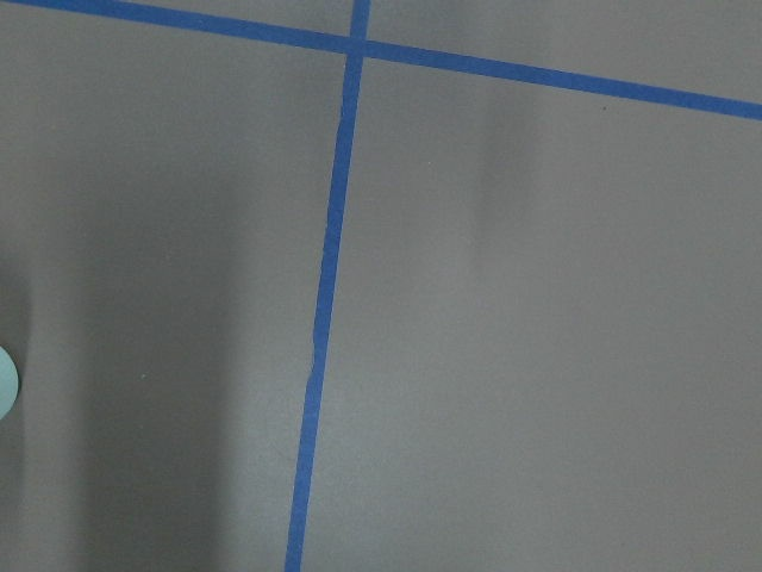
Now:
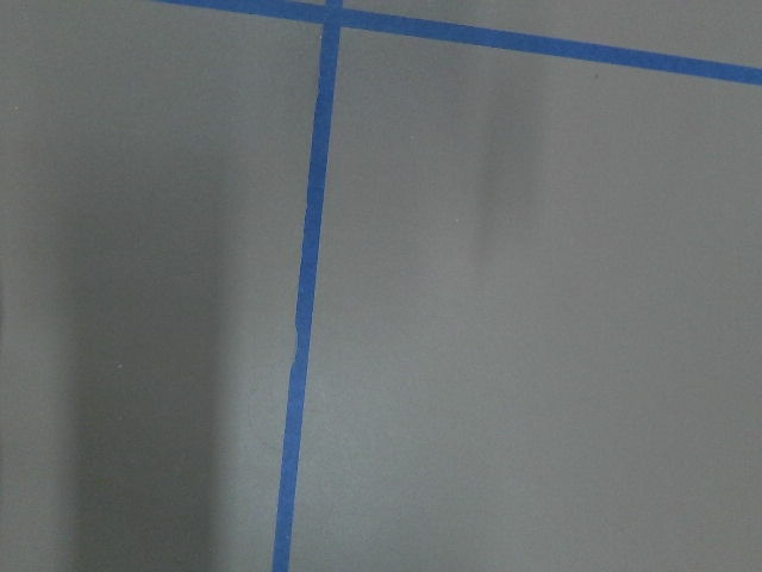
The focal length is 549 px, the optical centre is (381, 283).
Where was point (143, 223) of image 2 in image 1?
[170, 238]
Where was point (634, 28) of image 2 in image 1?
[639, 63]
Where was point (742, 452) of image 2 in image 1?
[739, 470]
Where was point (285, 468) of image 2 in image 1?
[298, 478]
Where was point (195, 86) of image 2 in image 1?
[224, 110]
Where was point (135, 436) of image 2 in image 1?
[154, 444]
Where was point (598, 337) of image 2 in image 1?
[602, 356]
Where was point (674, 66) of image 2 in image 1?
[676, 100]
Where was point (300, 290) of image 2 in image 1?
[318, 305]
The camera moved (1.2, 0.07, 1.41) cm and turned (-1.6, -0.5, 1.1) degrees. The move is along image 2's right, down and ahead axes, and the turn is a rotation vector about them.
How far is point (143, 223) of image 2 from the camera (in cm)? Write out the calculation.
In image 1: (170, 238)
Lens distortion: small
With the camera's turn undone = (170, 238) rotated by (1.6, 0.5, -1.1) degrees = (174, 227)
Shift in x = 174 - 143 = 31 px
Pixels from centre = 174 - 381 = -207 px
Depth = (focal length × move right - pixels from centre × move ahead) / shift = (549 × 1.2 - (-207) × 1.41) / 31 = (658.8 - (-291.87)) / 31 = 950.67 / 31 = 30.7 cm
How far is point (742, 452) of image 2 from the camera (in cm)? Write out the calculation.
In image 1: (739, 470)
Lens distortion: small
With the camera's turn undone = (739, 470) rotated by (1.6, 0.5, -1.1) degrees = (746, 447)
Shift in y = 447 - 452 = -5 px, too small to triangulate
Depth by eye ≈ 36.4 cm
